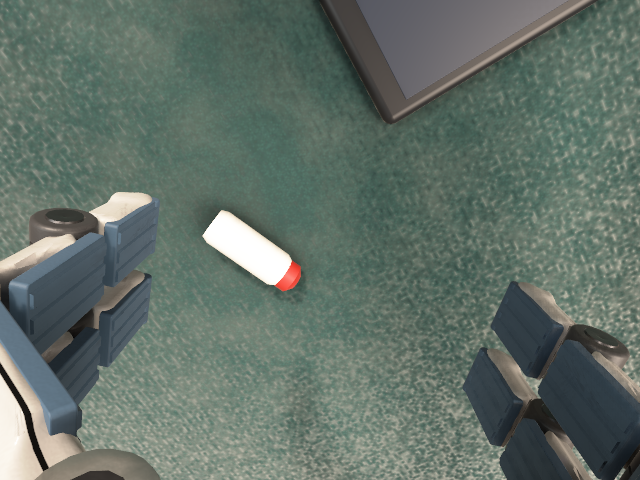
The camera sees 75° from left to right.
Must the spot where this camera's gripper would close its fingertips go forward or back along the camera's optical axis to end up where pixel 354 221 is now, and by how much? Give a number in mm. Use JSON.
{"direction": "forward", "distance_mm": 149}

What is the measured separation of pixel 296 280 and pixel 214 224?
6.8 cm

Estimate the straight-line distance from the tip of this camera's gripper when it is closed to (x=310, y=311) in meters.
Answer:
0.18

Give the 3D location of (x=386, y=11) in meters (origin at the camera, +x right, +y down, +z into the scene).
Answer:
(0.038, -0.131, 0.238)

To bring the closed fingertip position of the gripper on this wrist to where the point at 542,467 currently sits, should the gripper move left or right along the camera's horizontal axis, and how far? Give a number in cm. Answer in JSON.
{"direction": "right", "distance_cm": 5.7}

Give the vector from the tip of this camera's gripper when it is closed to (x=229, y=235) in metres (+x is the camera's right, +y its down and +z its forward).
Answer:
(-0.061, -0.024, 0.128)

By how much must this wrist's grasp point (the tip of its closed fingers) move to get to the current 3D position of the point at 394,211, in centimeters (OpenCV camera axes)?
(5.1, -4.1, 14.6)

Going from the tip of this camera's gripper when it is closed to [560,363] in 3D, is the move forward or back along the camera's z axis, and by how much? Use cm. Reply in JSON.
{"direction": "back", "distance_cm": 3.6}

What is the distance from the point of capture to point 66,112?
27.2 cm

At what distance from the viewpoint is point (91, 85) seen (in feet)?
0.87

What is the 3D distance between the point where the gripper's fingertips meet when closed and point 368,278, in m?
0.17

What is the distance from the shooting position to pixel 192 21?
0.827 ft

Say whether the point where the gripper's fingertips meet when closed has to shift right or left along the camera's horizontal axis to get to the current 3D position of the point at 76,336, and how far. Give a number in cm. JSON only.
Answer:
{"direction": "left", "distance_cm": 6.5}

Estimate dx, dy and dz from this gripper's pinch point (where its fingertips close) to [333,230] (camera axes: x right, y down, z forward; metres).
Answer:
(0.008, -0.028, 0.151)

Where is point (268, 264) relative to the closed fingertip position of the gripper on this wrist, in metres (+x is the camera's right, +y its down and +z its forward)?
(-0.036, -0.005, 0.135)

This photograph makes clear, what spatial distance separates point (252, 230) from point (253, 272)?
2.9 centimetres

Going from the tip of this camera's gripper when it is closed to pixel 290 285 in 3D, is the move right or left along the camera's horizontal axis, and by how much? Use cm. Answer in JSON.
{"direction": "left", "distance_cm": 2.2}

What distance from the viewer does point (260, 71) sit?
262 millimetres

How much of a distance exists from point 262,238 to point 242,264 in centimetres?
2.2

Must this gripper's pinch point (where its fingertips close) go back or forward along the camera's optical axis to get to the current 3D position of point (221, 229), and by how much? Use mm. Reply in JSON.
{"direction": "forward", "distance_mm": 127}
